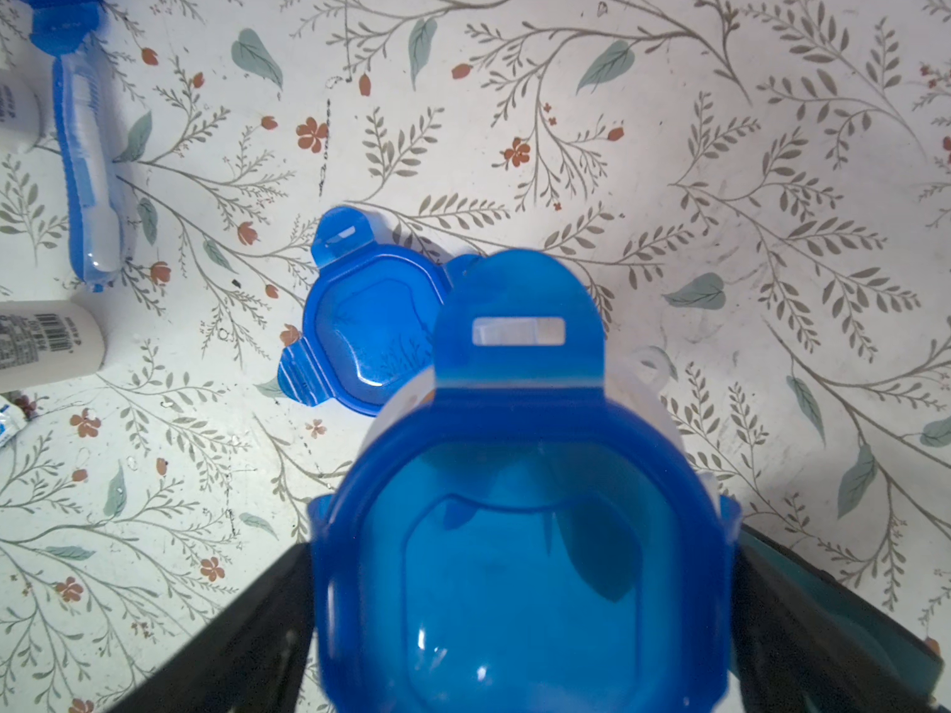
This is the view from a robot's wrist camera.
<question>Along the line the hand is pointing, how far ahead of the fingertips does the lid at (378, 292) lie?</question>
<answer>About 0.144 metres</answer>
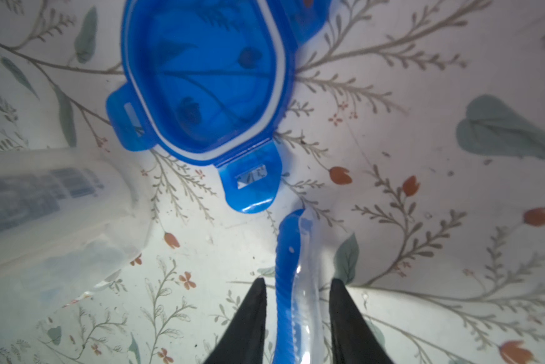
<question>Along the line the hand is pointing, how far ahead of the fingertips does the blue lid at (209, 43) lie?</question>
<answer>About 0.047 metres</answer>
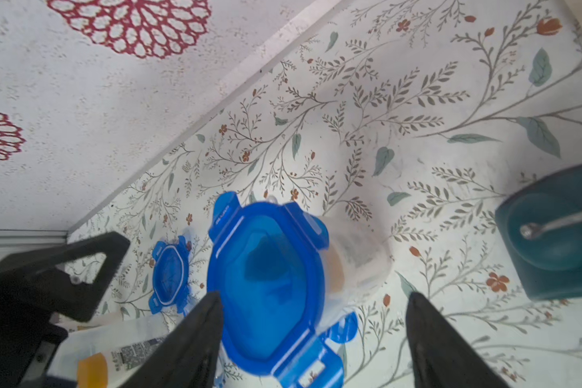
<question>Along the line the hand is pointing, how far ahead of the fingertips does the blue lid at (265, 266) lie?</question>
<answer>About 0.050 metres</answer>
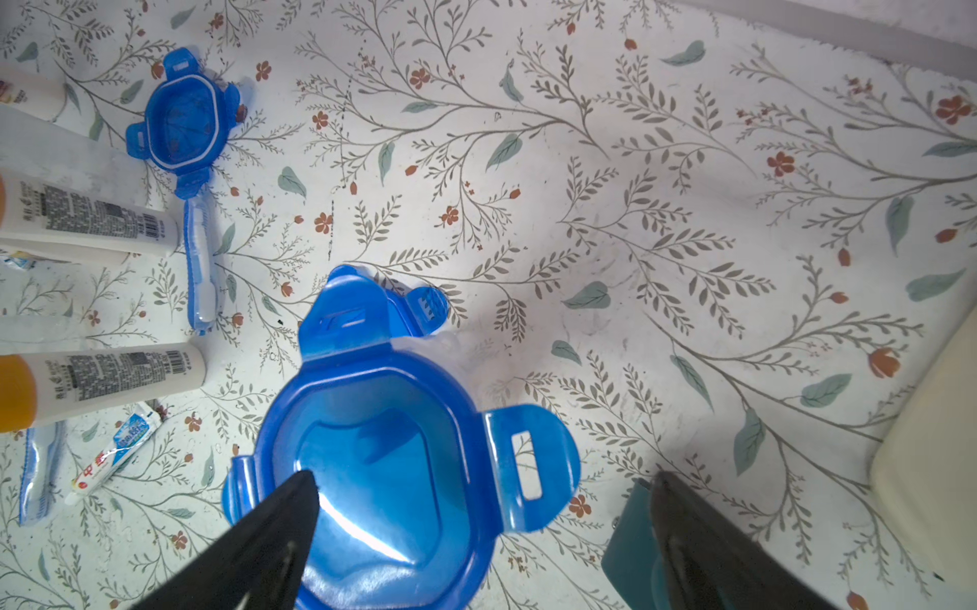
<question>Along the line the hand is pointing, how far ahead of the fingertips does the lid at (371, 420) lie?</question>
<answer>About 0.019 metres</answer>
